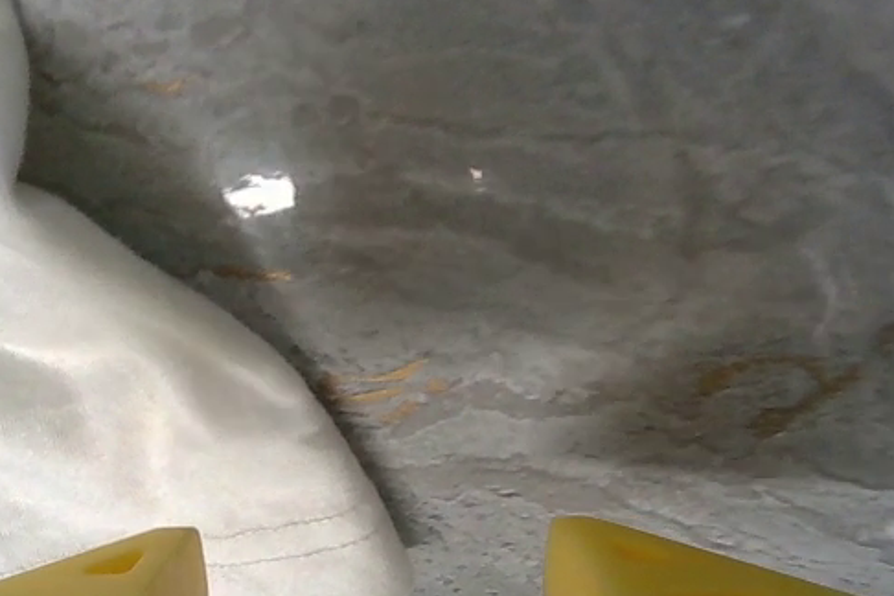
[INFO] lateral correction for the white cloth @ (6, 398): Left
